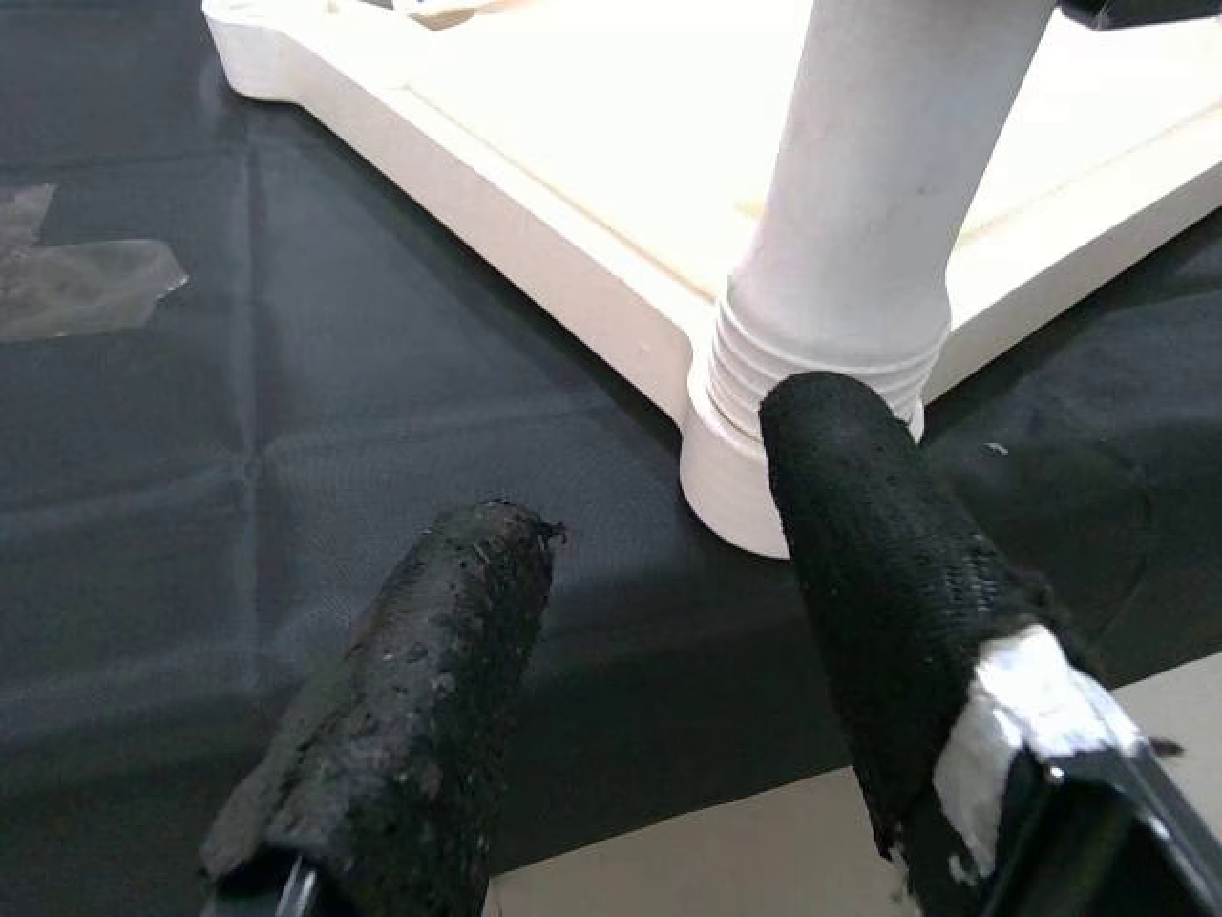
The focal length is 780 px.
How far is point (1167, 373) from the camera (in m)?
0.23
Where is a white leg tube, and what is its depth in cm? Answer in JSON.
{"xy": [905, 86], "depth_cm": 11.2}
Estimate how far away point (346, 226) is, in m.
0.29
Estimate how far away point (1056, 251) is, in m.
0.24
